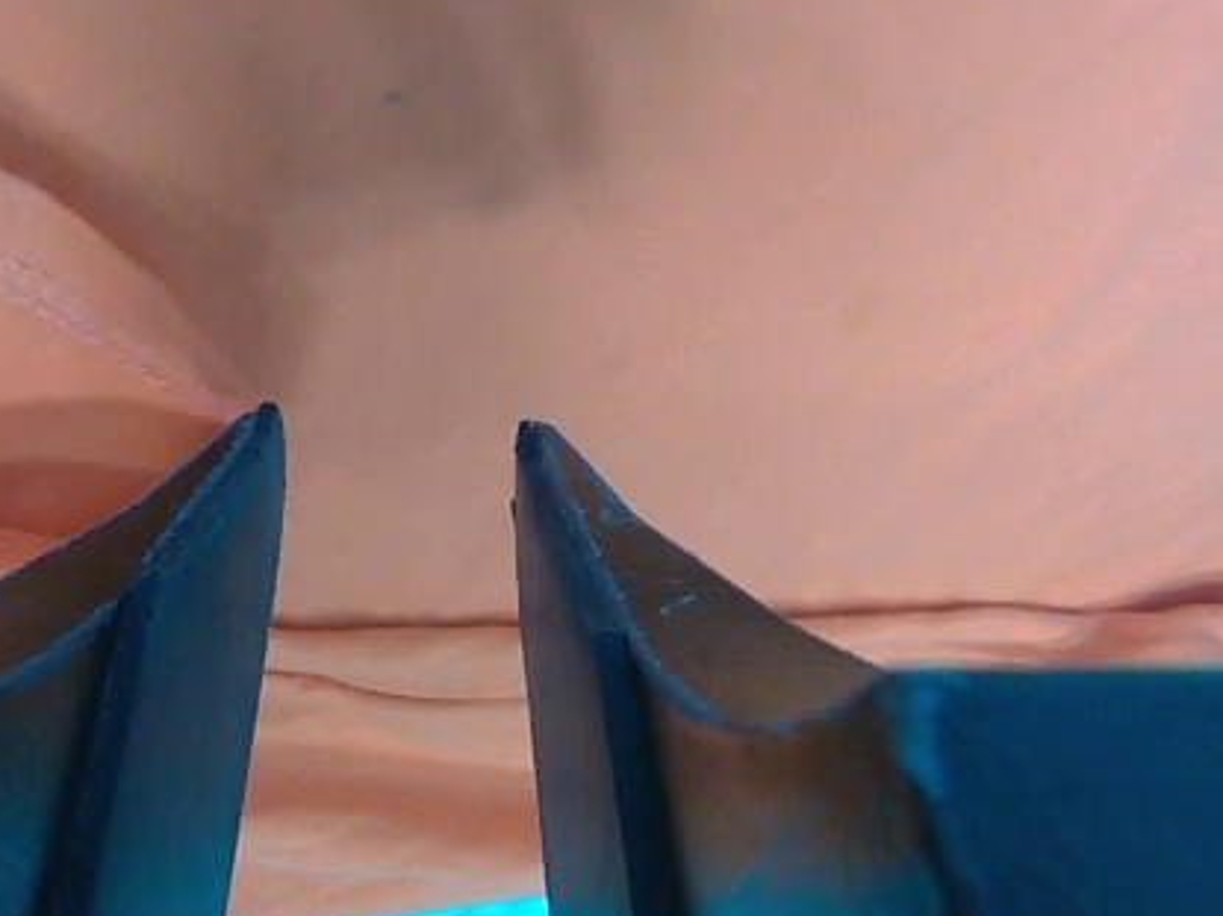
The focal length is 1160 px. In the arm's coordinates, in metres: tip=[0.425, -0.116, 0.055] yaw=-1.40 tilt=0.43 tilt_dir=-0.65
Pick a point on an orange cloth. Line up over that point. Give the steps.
Orange cloth: pixel (785, 45)
Going straight down, the gripper lands at: (331, 287)
Error right in the picture ≈ 0.072 m
Error up in the picture ≈ 0.032 m
Picture right, in the arm's axes = (cos(yaw), sin(yaw)) = (cos(-1.40), sin(-1.40)) = (0.170, -0.985)
Picture up, in the arm's axes = (-sin(yaw), cos(yaw)) = (0.985, 0.170)
Move = error right · picture right + error up · picture up = 0.072 · (0.170, -0.985) + 0.032 · (0.985, 0.170) = (0.044, -0.065) m
Target = tip + move = (0.425, -0.116) + (0.044, -0.065) = (0.469, -0.181) m
Distance to move = √(0.044² + (-0.065)²) = 0.078 m
Lined up before the move (within 0.02 m)? 0.078 ≥ 0.02, so no
